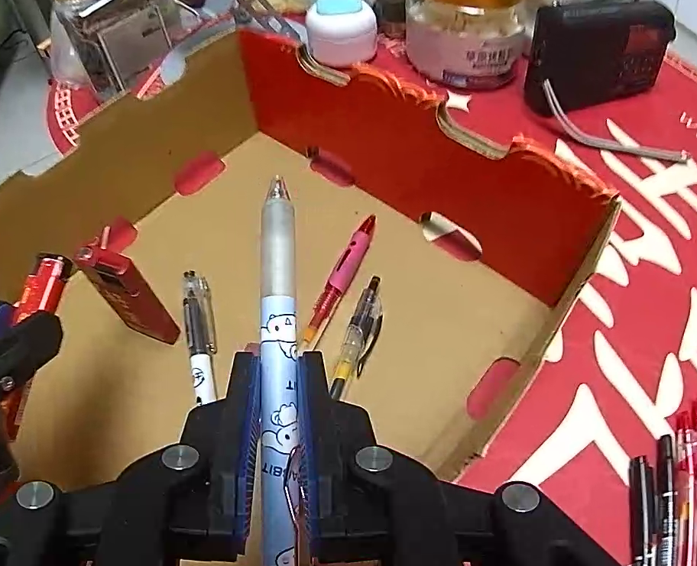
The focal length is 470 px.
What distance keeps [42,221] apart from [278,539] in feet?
0.753

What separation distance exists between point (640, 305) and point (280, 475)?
0.789 feet

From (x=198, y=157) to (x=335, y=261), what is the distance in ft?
0.407

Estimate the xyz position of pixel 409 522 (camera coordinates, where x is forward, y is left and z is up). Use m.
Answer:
(0.066, -0.010, -0.037)

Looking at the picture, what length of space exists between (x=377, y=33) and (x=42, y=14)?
1108mm

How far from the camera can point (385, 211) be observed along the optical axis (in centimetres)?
28.5

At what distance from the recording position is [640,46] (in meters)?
0.302

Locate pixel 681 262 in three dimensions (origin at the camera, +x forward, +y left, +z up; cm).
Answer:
(25.9, -22.6, 0.8)

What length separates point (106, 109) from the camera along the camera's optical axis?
0.742 ft

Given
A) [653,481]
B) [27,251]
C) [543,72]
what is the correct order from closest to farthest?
[653,481]
[27,251]
[543,72]

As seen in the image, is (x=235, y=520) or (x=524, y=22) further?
(x=524, y=22)

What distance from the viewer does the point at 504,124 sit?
330 millimetres

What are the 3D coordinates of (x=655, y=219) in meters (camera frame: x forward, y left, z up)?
(0.278, -0.218, 0.038)

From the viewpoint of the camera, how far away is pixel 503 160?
0.202 m

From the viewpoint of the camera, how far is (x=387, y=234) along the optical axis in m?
0.276

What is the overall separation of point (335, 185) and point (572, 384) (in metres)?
0.188

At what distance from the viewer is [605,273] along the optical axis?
258 millimetres

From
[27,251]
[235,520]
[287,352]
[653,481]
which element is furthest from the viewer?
[27,251]

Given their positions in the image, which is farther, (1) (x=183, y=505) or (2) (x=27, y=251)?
(2) (x=27, y=251)

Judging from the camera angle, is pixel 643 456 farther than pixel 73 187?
No

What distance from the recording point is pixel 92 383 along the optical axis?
22.8cm

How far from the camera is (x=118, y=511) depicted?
0.200 feet
